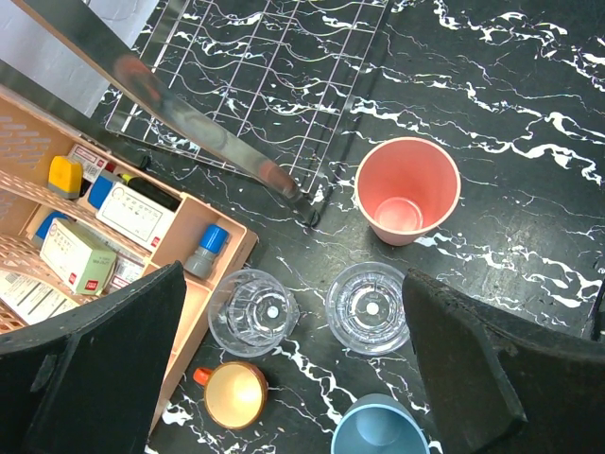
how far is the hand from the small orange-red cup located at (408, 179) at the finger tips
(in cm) 27.8 cm
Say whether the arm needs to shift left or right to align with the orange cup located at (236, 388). left
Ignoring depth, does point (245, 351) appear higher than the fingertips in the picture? no
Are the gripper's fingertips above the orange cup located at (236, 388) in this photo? yes
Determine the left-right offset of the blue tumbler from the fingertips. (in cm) right: 8.7 cm
